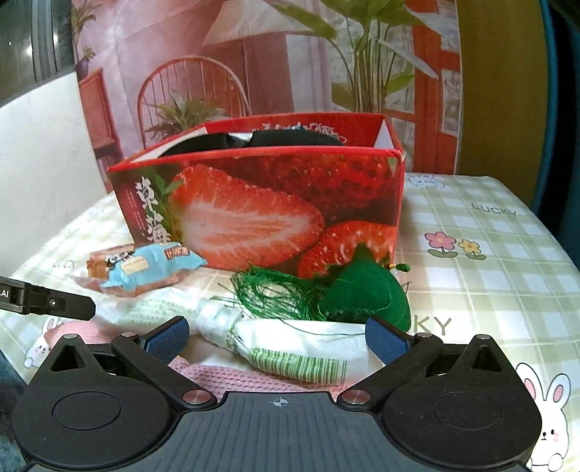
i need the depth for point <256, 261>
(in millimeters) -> 274 mm
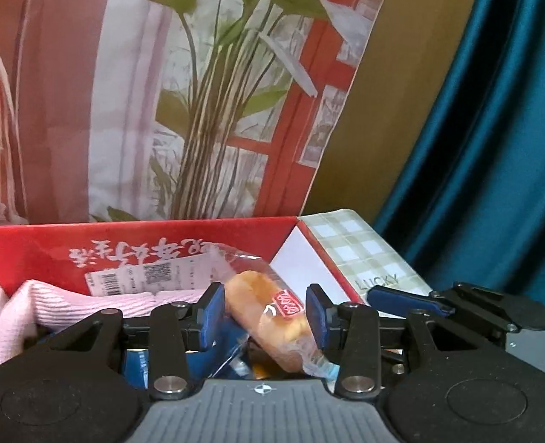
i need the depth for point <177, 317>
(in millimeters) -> 93 mm
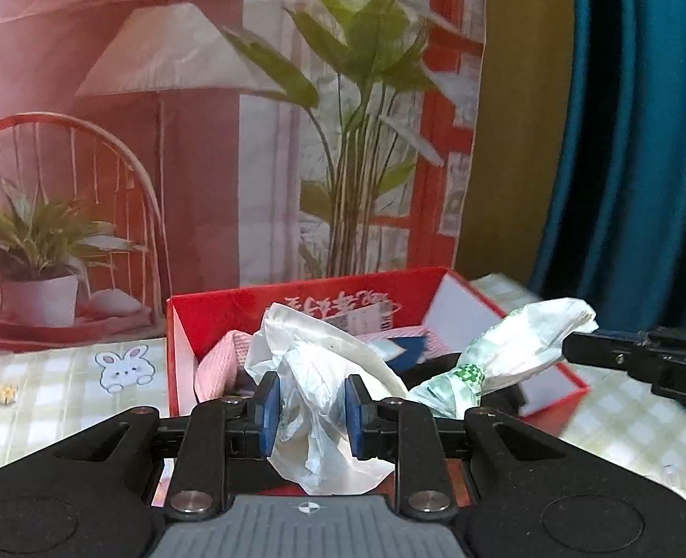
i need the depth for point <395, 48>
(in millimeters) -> 512 mm
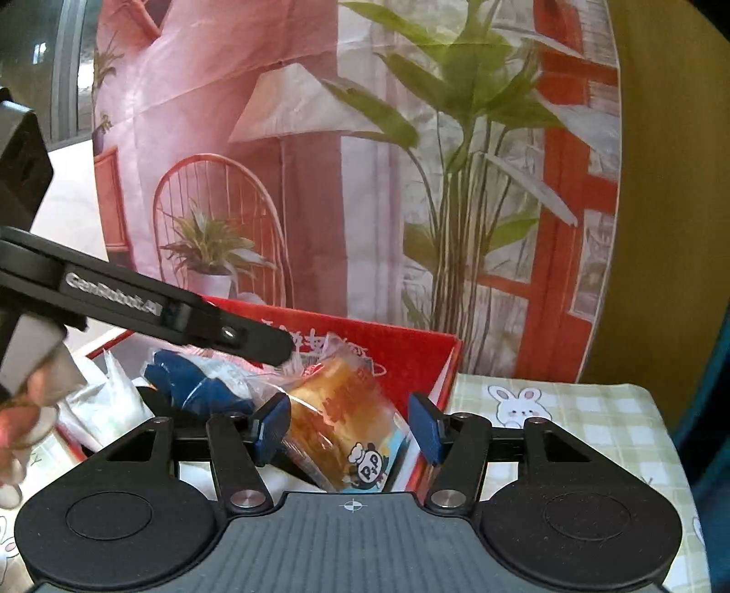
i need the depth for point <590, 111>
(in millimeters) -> 286 mm
